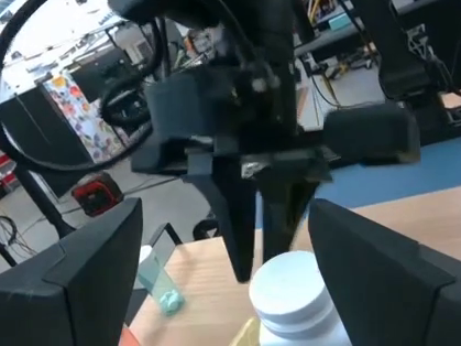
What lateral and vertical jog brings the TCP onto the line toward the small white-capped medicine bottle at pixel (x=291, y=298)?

Right: 39 millimeters / down: 78 millimeters.

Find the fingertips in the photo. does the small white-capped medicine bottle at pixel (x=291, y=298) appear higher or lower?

Lower.

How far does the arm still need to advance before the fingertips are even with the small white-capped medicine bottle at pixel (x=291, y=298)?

49 millimeters.

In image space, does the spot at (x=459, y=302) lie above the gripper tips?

No.

